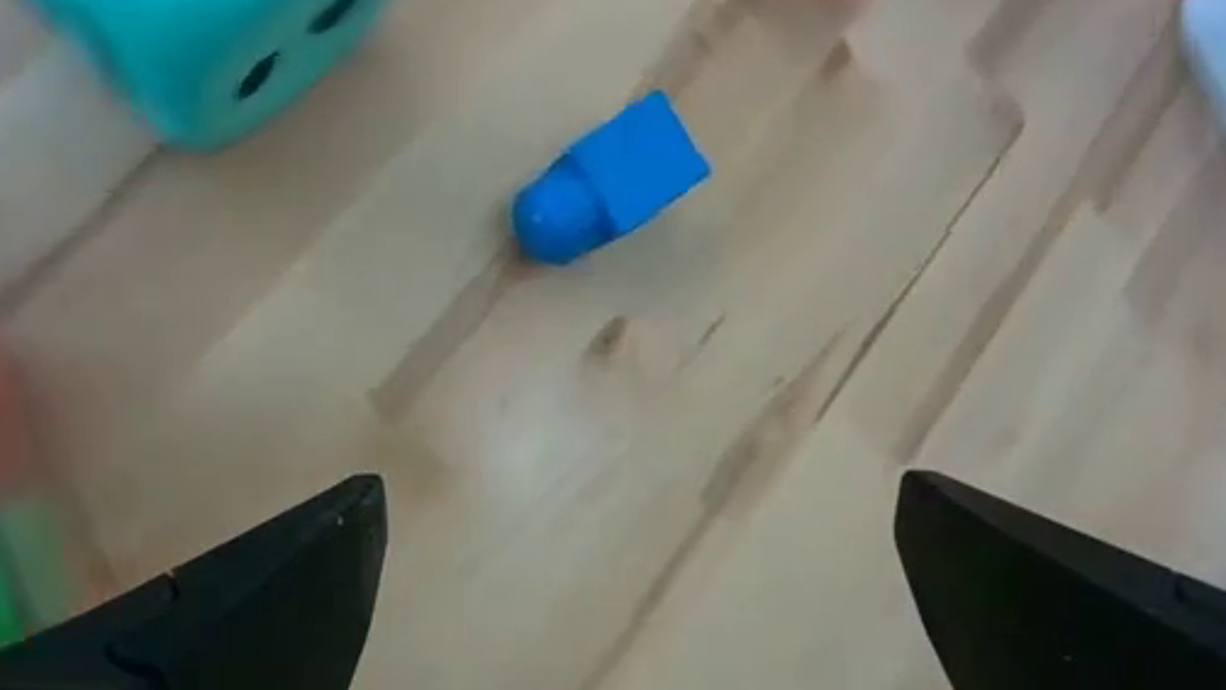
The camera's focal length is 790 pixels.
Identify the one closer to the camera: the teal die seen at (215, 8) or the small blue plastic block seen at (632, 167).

teal die

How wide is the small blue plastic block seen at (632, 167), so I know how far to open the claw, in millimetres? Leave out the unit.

31

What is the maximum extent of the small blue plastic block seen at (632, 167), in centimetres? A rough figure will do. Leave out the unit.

6

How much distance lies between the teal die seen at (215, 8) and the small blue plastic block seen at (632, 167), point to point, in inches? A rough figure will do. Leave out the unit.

5

